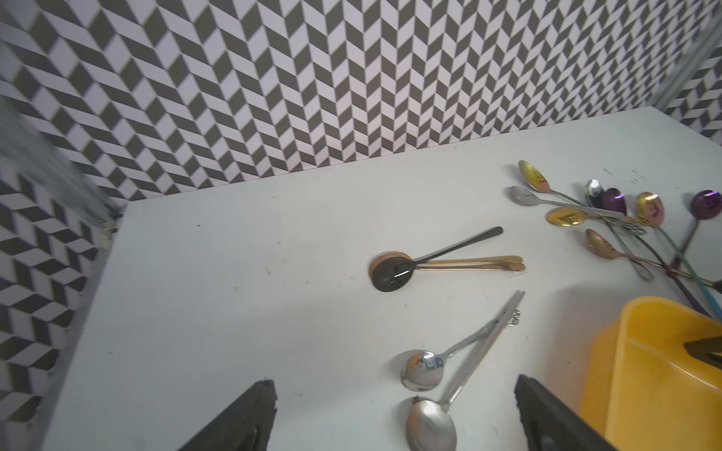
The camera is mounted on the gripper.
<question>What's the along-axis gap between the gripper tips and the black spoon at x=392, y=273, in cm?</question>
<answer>20.7 cm.</answer>
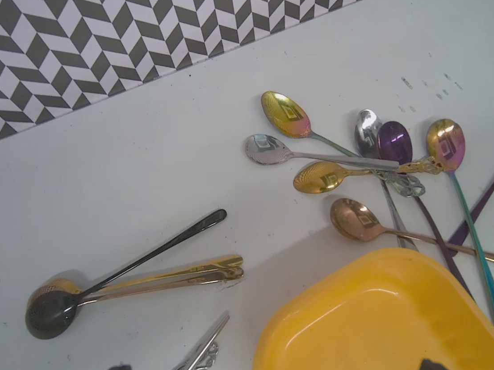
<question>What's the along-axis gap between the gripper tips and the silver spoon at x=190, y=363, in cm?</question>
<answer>11.5 cm.</answer>
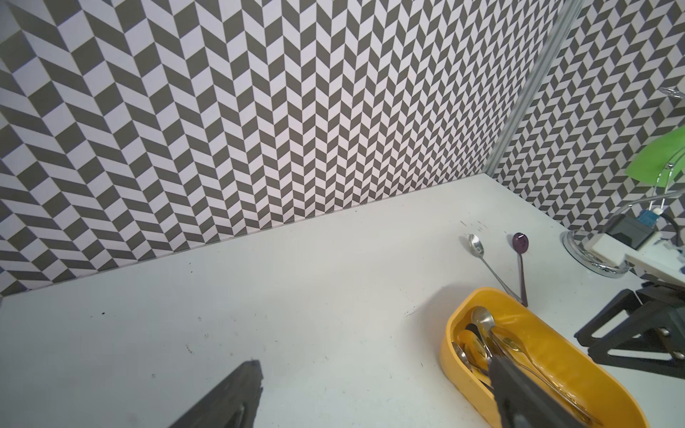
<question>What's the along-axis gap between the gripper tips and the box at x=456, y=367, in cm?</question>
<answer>14.5 cm.</answer>
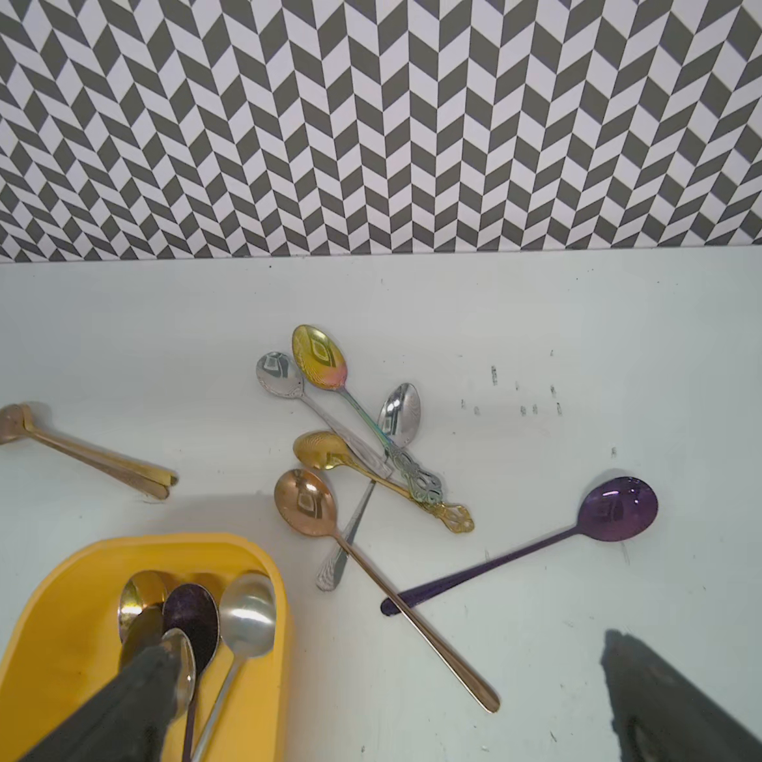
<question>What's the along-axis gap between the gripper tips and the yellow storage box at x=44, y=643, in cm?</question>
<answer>12.0 cm.</answer>
